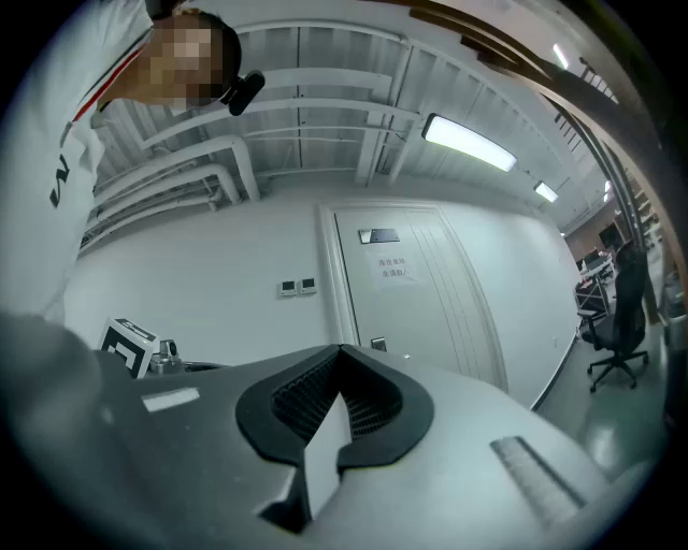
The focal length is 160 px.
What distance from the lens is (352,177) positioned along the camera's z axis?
128.3 cm

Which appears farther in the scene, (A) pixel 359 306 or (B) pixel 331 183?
(B) pixel 331 183

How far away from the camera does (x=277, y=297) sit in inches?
31.81

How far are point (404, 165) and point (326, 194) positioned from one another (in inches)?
34.10

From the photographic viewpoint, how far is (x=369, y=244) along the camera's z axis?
3.294 ft

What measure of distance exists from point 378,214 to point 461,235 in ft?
2.405

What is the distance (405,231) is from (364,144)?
0.659 metres

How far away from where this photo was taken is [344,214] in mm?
1087

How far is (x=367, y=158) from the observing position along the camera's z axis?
1020 mm

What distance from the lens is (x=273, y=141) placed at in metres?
0.962

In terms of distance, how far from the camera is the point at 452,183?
151.0cm

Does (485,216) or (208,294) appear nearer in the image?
(208,294)

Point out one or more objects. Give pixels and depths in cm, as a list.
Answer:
- door (426, 306): 87.9 cm

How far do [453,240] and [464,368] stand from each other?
0.911 metres

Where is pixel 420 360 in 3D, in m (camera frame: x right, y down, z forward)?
(0.407, 0.479, 0.751)

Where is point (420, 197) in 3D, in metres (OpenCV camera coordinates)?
(0.678, -0.651, 1.290)

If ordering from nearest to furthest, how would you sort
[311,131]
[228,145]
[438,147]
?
[228,145] → [311,131] → [438,147]

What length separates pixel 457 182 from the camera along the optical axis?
5.061 feet
